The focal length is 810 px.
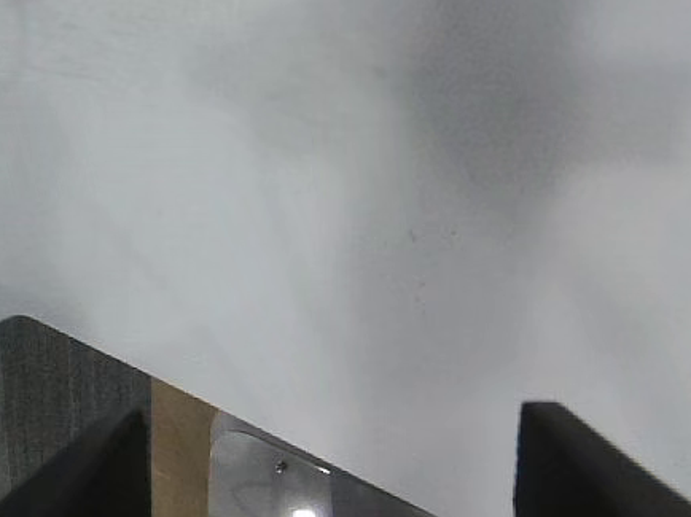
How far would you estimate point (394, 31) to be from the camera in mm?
323

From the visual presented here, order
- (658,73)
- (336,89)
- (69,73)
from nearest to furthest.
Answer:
(658,73) < (336,89) < (69,73)

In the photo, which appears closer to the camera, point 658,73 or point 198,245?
point 658,73

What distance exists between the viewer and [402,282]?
343 mm

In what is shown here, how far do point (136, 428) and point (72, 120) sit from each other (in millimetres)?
354

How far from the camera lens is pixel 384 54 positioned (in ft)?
1.072

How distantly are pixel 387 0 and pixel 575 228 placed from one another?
11.4 cm

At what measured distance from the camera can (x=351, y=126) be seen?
34.1cm

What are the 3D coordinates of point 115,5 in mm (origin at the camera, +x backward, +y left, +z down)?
(-400, 113, -125)

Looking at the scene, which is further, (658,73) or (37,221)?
(37,221)

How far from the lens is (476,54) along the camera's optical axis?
0.307 metres

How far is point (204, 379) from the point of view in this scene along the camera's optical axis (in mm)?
415

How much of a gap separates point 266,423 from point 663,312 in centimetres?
19.4

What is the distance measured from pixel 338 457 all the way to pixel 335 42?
18.7 cm

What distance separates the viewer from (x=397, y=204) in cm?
33.7

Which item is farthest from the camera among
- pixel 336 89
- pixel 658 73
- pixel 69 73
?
pixel 69 73

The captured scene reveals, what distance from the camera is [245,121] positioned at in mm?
370

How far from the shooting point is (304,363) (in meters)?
0.378

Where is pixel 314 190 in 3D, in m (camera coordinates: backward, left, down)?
(-0.357, 0.014, -0.030)

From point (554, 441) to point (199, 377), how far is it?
1.085 ft

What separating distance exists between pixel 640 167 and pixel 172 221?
0.738 ft

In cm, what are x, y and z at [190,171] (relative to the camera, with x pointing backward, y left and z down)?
(-39.4, 7.6, -4.3)

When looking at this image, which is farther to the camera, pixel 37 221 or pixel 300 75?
pixel 37 221
